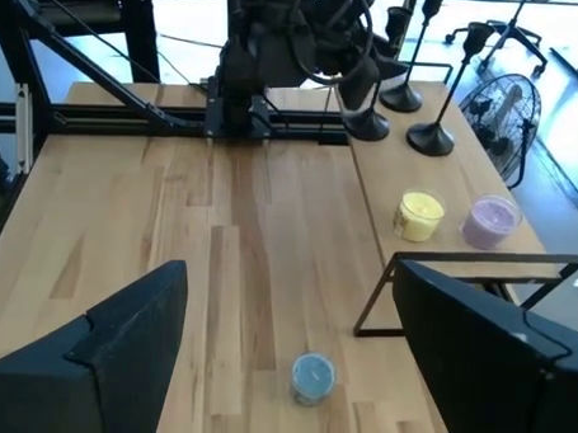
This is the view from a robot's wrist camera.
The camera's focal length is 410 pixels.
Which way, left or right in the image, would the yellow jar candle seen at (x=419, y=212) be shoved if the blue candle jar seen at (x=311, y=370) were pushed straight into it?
right
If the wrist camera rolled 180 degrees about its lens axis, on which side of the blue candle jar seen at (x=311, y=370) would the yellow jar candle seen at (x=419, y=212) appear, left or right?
left
